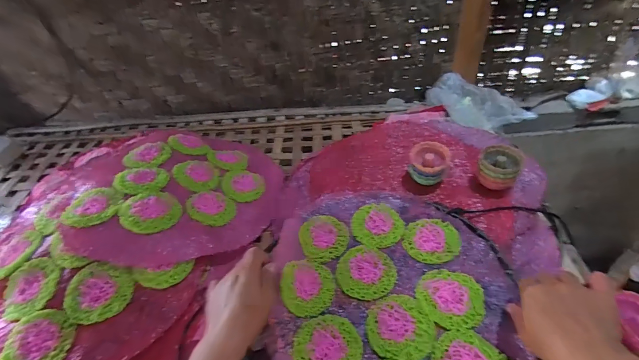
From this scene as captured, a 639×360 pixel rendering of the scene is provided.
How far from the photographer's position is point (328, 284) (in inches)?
17.34

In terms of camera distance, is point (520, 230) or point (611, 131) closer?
point (520, 230)

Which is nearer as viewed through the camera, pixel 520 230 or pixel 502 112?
pixel 520 230

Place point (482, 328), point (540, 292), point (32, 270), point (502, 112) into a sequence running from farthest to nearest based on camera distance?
1. point (502, 112)
2. point (32, 270)
3. point (482, 328)
4. point (540, 292)

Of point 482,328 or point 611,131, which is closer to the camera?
point 482,328

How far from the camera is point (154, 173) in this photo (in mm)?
561

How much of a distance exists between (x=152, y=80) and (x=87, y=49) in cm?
17.8

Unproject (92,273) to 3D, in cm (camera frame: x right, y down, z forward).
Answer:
(-31.0, 12.7, 43.9)

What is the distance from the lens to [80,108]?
3.401 ft

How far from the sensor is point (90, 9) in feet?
2.834

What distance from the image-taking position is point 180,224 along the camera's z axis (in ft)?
1.612

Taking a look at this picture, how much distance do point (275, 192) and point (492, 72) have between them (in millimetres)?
838

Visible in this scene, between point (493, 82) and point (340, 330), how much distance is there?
3.148ft

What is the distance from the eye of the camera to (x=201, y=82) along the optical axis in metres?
1.022

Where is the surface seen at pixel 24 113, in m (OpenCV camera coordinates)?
(-1.068, -0.240, 1.167)

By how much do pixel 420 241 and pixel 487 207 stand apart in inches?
5.16

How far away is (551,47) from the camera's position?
955 millimetres

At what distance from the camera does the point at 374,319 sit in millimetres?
396

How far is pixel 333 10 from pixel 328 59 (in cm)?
13.6

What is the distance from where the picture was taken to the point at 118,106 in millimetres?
1067

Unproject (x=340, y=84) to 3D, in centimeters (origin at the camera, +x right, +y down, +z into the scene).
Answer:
(6.6, -30.6, 102.7)

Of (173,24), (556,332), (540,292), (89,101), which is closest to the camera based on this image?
(556,332)

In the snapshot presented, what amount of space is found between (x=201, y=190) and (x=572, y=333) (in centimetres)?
52.0
